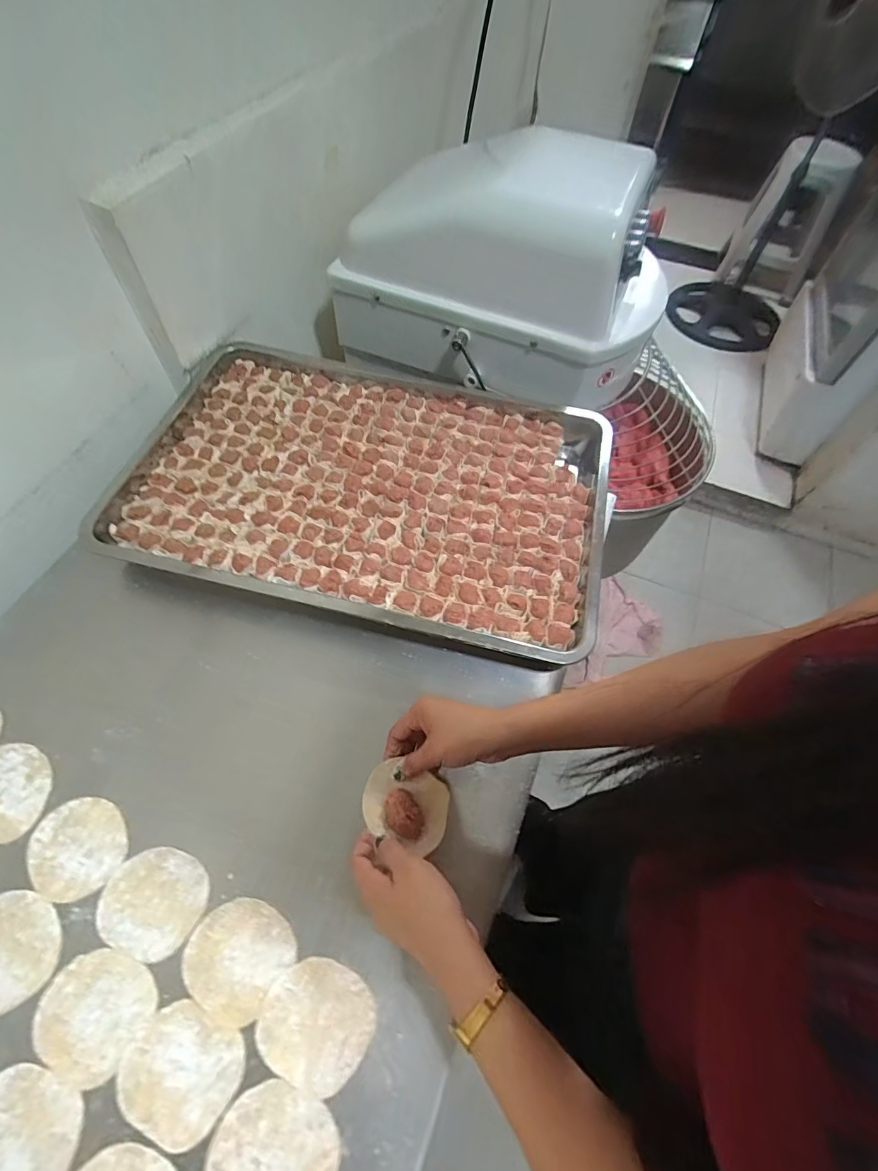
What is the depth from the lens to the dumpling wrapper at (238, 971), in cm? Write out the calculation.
Edge pixels: (273, 907), (203, 1011)
True span across the line of sight ≈ 10.3 cm
Span in pixels = √((273 - 203)² + (1011 - 907)²) = 125 px
Focal length ≈ 480 px
Depth = focal length × true span / span in pixels = 480 × 10.3 / 125 = 39.6 cm
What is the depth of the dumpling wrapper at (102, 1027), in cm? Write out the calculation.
Edge pixels: (129, 955), (55, 1073)
True span across the line of sight ≈ 10.9 cm
Span in pixels = √((129 - 55)² + (1073 - 955)²) = 139 px
Depth = focal length × true span / span in pixels = 480 × 10.9 / 139 = 37.6 cm
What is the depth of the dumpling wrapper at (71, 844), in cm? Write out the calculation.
Edge pixels: (77, 798), (77, 901)
True span across the line of sight ≈ 9.2 cm
Span in pixels = 901 - 798 = 103 px
Depth = focal length × true span / span in pixels = 480 × 9.2 / 103 = 42.9 cm
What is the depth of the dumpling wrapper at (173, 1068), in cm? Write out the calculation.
Edge pixels: (232, 1028), (156, 1146)
True span across the line of sight ≈ 10.5 cm
Span in pixels = √((232 - 156)² + (1146 - 1028)²) = 140 px
Depth = focal length × true span / span in pixels = 480 × 10.5 / 140 = 36.0 cm
